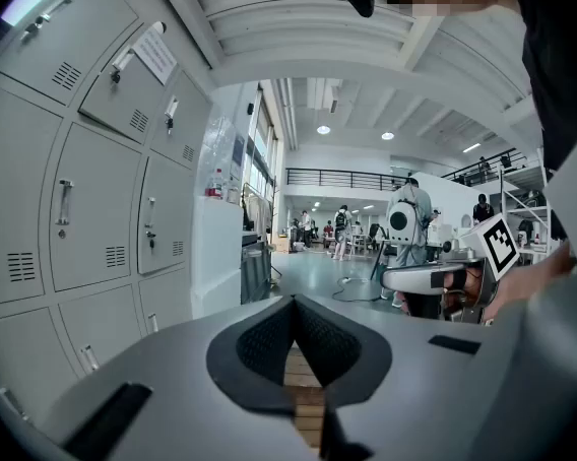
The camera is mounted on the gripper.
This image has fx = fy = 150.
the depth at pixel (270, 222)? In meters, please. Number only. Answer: 2.97
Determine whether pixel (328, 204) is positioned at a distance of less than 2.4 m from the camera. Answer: no
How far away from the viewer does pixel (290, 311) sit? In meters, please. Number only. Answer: 0.10
